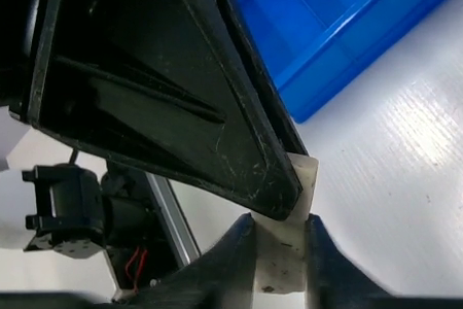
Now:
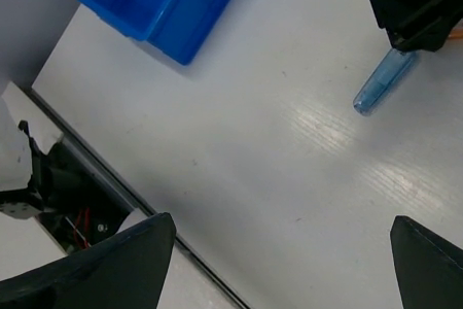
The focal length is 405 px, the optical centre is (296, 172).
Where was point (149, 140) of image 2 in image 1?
hidden
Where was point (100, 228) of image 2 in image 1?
[152, 283]
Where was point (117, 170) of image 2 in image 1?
[187, 215]
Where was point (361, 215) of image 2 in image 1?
out of view
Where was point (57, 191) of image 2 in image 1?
[115, 233]
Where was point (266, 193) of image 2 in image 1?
out of view
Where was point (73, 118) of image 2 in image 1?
hidden
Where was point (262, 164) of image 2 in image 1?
hidden
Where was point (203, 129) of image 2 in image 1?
hidden
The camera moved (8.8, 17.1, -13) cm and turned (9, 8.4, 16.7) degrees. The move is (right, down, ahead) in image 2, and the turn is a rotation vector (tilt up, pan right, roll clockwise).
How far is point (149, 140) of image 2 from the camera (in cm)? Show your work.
In image 1: hidden, so can't triangulate
Depth by eye ≈ 55.9 cm
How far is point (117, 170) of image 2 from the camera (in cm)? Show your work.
In image 1: (187, 215)
Lens distortion: small
With the camera's turn undone = (187, 215) rotated by (-9, -8.4, -16.7) degrees = (144, 326)
Shift in y = 326 - 170 = 156 px
Pixels from centre = 326 - 172 = 154 px
Depth = (focal length * move down - pixels from centre * move ahead) / shift = (405 * 17.1 - 154 * (-13)) / 156 = (6925.5 - (-2002)) / 156 = 8927.5 / 156 = 57.2 cm
